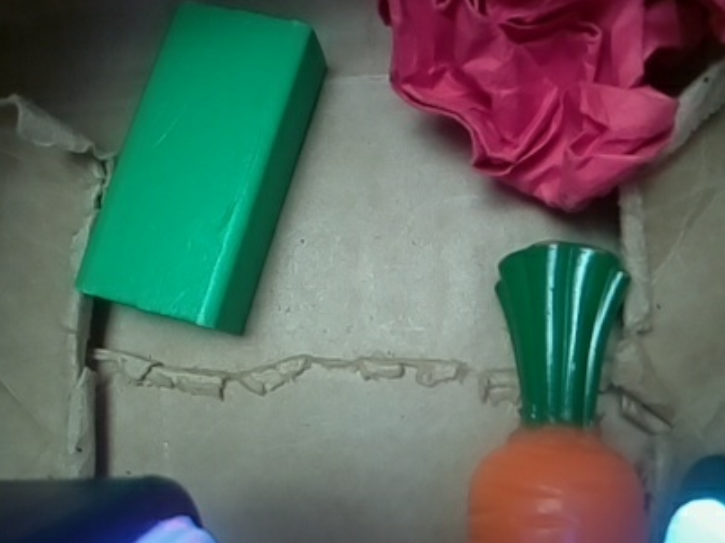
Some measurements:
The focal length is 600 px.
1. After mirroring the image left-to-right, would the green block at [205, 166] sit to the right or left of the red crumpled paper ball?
Right
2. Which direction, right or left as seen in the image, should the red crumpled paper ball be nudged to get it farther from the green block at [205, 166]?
Right
